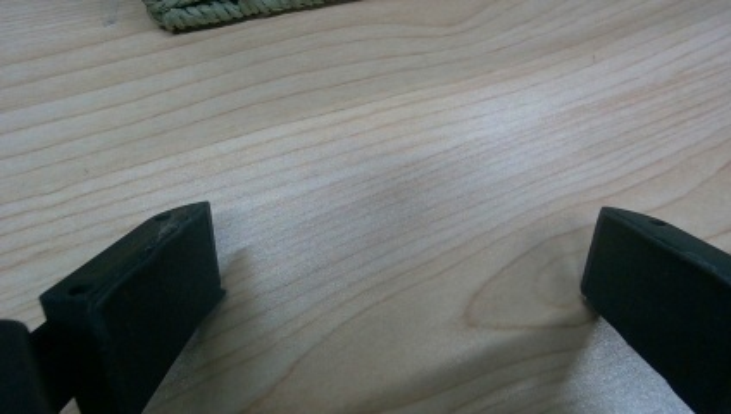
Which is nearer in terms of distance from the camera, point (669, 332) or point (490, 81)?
point (669, 332)

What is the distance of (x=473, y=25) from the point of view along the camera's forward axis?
0.440ft

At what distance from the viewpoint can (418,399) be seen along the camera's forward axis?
8.5cm

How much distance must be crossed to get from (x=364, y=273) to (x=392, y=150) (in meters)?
0.038

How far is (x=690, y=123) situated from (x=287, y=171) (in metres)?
0.126

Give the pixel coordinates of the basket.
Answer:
(224, 11)

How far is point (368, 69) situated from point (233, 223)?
6.7 cm

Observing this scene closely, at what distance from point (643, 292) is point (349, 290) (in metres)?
0.062

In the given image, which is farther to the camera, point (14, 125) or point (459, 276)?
point (14, 125)

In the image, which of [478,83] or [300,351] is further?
[478,83]

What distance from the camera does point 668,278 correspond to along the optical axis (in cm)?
6.4

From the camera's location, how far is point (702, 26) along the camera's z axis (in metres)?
0.134

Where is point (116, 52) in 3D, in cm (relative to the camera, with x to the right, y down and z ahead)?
(-8.7, -5.4, 12.9)

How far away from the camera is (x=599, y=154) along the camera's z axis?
0.366ft

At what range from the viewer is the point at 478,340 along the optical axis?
9.0 cm

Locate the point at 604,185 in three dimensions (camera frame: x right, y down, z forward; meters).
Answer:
(0.069, -0.006, 0.107)

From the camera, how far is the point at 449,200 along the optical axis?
4.13 inches

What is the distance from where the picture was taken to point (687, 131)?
0.115m
